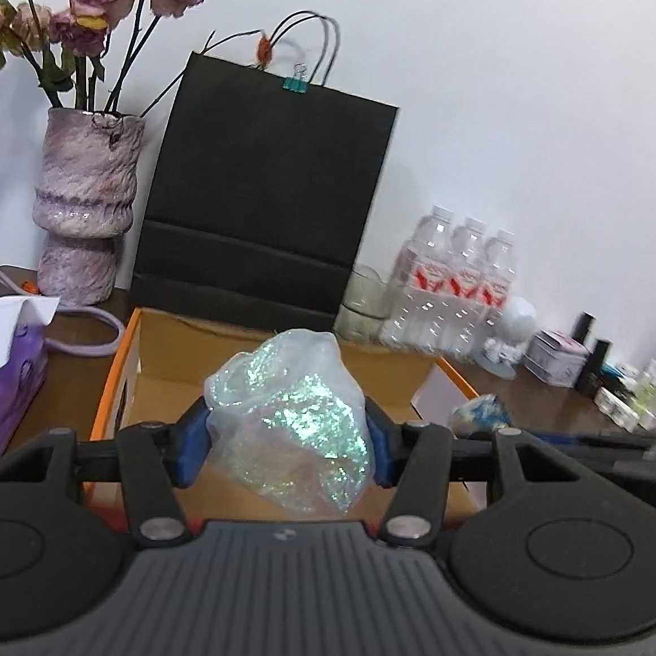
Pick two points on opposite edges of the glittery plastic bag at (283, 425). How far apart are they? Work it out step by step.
Physical size ≈ 4.7 cm
Opposite edges: (208, 430), (365, 420)
Size in the image = √((365 - 208)² + (430 - 420)²) = 157 px
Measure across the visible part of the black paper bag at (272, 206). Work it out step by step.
Physical size ≈ 24.4 cm
Opposite edges: (153, 175), (362, 231)
Size in the image = √((362 - 153)² + (231 - 175)²) = 216 px
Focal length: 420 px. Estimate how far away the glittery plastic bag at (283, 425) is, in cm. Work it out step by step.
Distance = focal length × physical size / size in the image = 420 × 4.7 / 157 = 12.6 cm
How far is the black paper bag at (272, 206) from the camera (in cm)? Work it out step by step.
Distance = focal length × physical size / size in the image = 420 × 24.4 / 216 = 47.4 cm
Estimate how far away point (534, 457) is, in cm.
8.0
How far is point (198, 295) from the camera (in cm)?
48.5
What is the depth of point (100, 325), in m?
0.454
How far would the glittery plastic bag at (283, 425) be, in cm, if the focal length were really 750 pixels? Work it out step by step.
Distance = focal length × physical size / size in the image = 750 × 4.7 / 157 = 22.5 cm
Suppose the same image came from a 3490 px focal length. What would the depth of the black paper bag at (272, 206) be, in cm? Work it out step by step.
Distance = focal length × physical size / size in the image = 3490 × 24.4 / 216 = 394.2 cm
